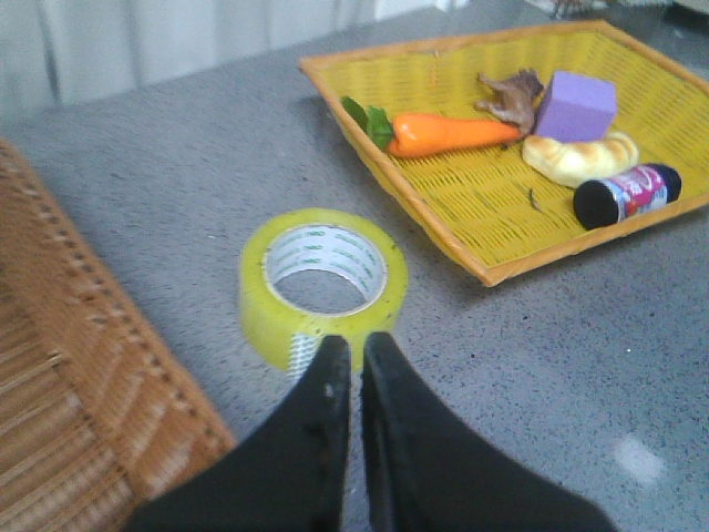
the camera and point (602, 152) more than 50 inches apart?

No.

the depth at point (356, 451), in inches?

Somewhere near 4.3 inches.

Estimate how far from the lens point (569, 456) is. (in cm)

Roughly 34.8 centimetres.

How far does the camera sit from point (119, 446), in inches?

Estimated at 11.4 inches.

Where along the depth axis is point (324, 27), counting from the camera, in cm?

Roughly 68.7 centimetres from the viewpoint.

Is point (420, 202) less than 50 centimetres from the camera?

Yes.

